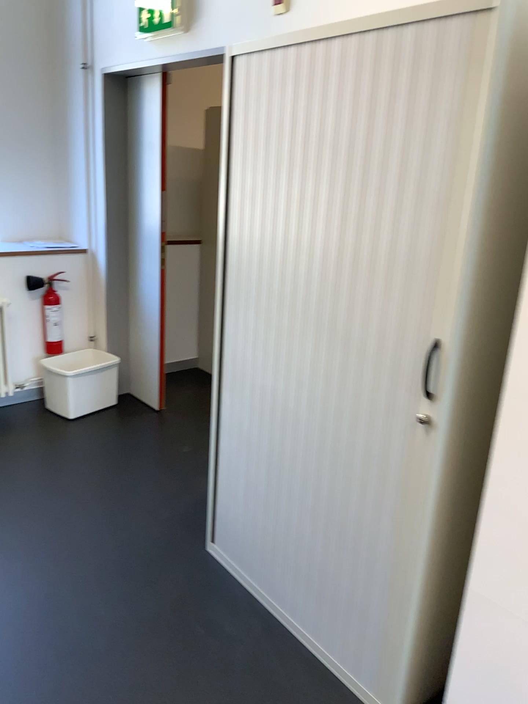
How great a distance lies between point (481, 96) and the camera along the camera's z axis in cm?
121

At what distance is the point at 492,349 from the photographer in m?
1.43

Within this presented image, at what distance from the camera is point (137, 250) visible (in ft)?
11.9

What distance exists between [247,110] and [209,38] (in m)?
0.93

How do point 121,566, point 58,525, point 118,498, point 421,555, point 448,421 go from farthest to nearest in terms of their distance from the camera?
point 118,498, point 58,525, point 121,566, point 421,555, point 448,421

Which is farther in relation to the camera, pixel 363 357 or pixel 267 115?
pixel 267 115

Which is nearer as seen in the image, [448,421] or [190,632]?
[448,421]

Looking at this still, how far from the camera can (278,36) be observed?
1.69m

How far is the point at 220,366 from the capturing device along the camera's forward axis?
7.19ft

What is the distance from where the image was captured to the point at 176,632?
198 cm

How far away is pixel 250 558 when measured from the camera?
2.17 meters

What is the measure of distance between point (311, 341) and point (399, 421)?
37 cm

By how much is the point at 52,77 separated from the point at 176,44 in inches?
56.8

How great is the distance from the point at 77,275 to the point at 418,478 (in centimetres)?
292

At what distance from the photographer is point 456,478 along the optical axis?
1549 mm

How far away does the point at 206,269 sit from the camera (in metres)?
4.45

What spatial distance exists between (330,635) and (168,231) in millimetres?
3237

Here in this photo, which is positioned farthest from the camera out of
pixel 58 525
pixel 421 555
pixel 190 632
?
pixel 58 525

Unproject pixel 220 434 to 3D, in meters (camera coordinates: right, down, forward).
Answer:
(-0.16, 0.34, 2.23)

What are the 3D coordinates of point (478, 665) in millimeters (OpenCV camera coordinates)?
(522, 779, 1422)

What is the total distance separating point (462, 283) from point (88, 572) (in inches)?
69.4

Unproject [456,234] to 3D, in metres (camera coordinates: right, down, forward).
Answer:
(0.43, -0.25, 1.31)

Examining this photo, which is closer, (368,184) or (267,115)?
(368,184)
